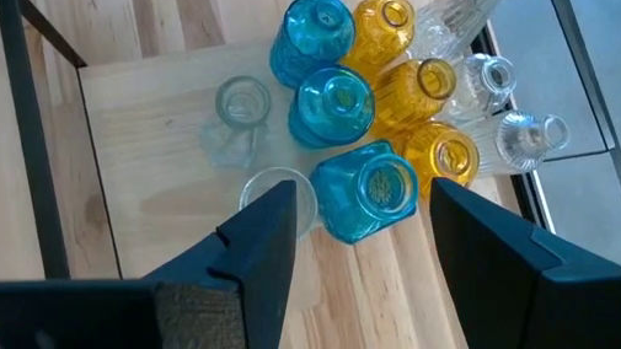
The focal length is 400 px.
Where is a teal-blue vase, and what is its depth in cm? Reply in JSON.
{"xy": [364, 182], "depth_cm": 27.4}
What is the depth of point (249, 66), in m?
0.40
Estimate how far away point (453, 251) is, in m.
0.09
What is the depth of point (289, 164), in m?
0.39
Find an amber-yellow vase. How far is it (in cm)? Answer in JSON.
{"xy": [384, 15], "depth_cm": 34.4}
